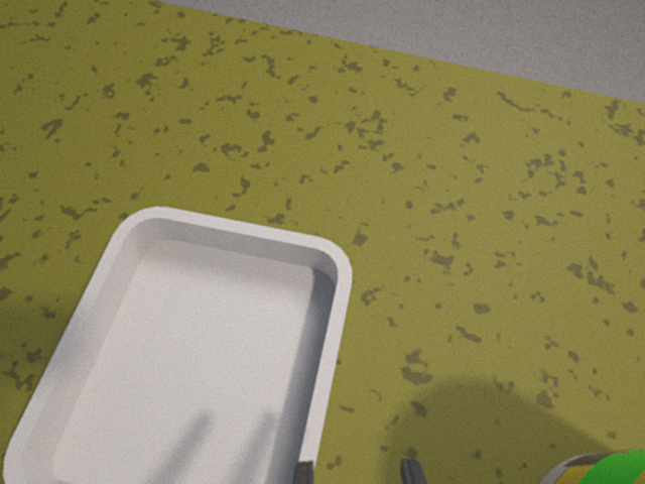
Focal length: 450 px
Prompt: From the camera, how far is the spot at pixel (410, 359)? Measure in metres. Tell me briefly.
Response: Around 0.202 meters.

Prompt: From the camera, how far is the spot at pixel (511, 471)? Measure in metres. Tell me briefly.
Response: Around 0.181 meters.

Prompt: From the camera, how far is the spot at pixel (495, 282)? Measure in metres. Tell me briefly.
Response: Around 0.220 meters.

Prompt: From the camera, how far is the tray near (189, 359)? Measure in metres. Tell me briefly.
Response: Around 0.197 meters.

Prompt: From the camera, how far is the spot at pixel (188, 133)? Measure in metres. Tell me briefly.
Response: Around 0.262 meters.

Prompt: From the camera, how far is the spot at pixel (166, 286)? Measure in metres. Tell me briefly.
Response: Around 0.213 meters.

Prompt: Could you tell me how far apart the tray near (189, 359) and the spot at pixel (0, 18) really are? Measure in metres. Tell me briefly.
Response: approx 0.282 meters

